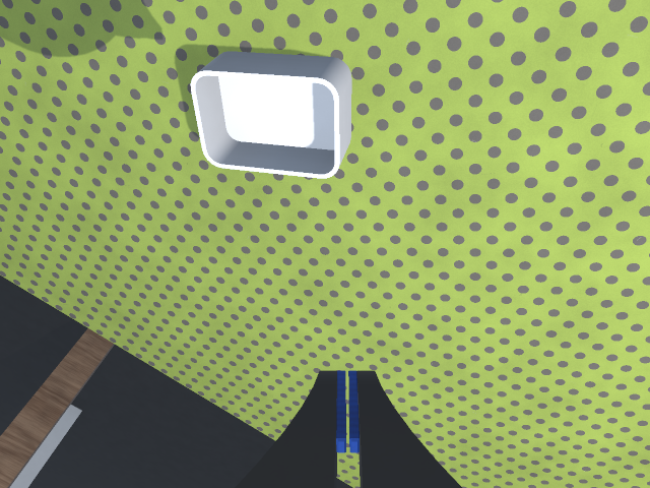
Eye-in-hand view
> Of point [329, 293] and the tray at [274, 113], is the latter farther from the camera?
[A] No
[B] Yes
[A]
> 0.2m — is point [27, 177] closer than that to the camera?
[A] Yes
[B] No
[B]
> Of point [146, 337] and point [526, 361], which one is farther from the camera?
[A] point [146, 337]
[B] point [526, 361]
[A]
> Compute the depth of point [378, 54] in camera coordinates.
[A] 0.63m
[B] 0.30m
[B]
